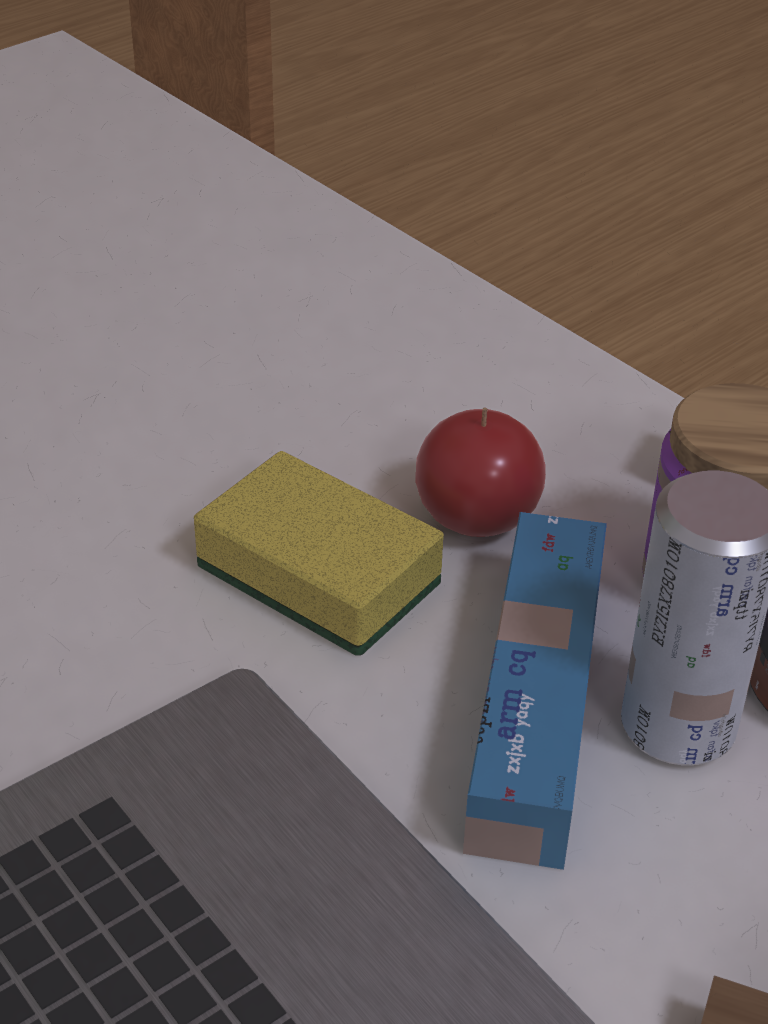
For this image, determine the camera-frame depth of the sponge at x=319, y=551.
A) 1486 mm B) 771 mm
B

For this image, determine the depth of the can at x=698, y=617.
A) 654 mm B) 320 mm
A

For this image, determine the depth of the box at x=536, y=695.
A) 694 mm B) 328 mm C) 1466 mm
A

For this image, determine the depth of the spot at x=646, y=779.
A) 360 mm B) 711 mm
B

